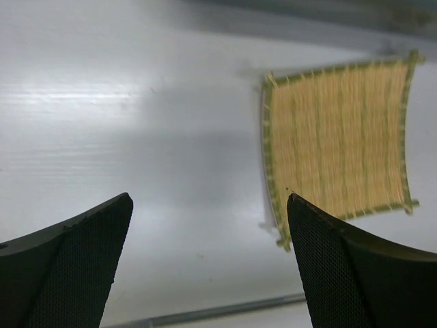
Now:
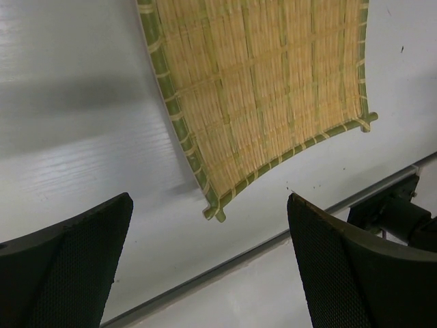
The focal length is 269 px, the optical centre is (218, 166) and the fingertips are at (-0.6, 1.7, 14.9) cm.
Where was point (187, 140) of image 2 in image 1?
[273, 192]
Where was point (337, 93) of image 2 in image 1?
[383, 182]
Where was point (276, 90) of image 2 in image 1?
[335, 173]
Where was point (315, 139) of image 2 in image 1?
[365, 212]
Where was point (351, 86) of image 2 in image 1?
[395, 178]
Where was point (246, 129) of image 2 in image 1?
[311, 195]
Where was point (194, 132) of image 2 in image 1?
[279, 189]
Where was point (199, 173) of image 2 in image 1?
[278, 214]
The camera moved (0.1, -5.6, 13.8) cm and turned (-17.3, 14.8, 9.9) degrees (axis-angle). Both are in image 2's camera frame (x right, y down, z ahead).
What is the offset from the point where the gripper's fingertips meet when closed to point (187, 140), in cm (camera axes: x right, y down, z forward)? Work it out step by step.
In image 1: (273, 192)
Lens distortion: small
Corrected for the turn = (273, 192) rotated by (17.3, -14.8, -9.9) degrees = (199, 106)
Disparity in y = 106 - 140 = -34 px
Pixels from centre = 106 - 166 = -60 px
Depth = (focal length × move down - pixels from centre × move ahead) / disparity = (269 × (-5.6) - (-60) × 13.8) / (-34) = (-1506.4 - (-828)) / (-34) = -678.4 / (-34) = 20.0 cm
Right of the camera = (x - centre x) × depth / focal length = (187 - 218) × 20.0 / 269 = -2.3 cm
Down from the camera = (y - centre y) × depth / focal length = (140 - 166) × 20.0 / 269 = -1.9 cm
From the fingertips = (right, down, depth) - fingertips = (-2.3, -1.9, 20.0) - (-0.6, 1.7, 14.9) = (-1.7, -3.6, 5.1) cm
Between the fingers? no
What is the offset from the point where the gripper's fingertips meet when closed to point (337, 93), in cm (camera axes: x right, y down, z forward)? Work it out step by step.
In image 1: (383, 182)
Lens distortion: small
Corrected for the turn = (383, 182) rotated by (17.3, -14.8, -9.9) degrees = (297, 81)
Disparity in x = 297 - 337 = -40 px
Pixels from centre = 297 - 218 = 79 px
Depth = (focal length × move right - pixels from centre × move ahead) / disparity = (269 × 0.1 - 79 × 13.8) / (-40) = (26.9 - 1090.2) / (-40) = -1063.3 / (-40) = 26.6 cm
Right of the camera = (x - centre x) × depth / focal length = (337 - 218) × 26.6 / 269 = 11.8 cm
Down from the camera = (y - centre y) × depth / focal length = (93 - 166) × 26.6 / 269 = -7.2 cm
From the fingertips = (right, down, depth) - fingertips = (11.8, -7.2, 26.6) - (-0.6, 1.7, 14.9) = (12.4, -8.9, 11.7) cm
Between the fingers? no
